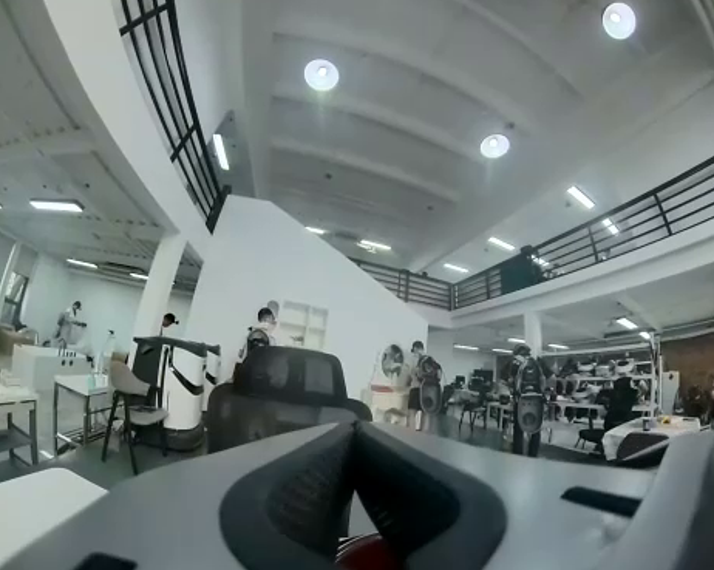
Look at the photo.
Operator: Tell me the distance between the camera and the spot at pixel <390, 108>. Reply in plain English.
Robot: Depth: 4.32m.
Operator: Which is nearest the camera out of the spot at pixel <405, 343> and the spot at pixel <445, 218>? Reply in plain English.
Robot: That would be the spot at pixel <405, 343>.
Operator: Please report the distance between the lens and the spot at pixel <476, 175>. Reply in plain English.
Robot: 5.31m, roughly.
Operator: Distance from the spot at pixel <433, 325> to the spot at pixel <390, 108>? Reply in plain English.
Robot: That's roughly 5.01m.
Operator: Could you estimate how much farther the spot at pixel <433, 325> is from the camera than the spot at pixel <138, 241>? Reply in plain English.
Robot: 2.24m farther.
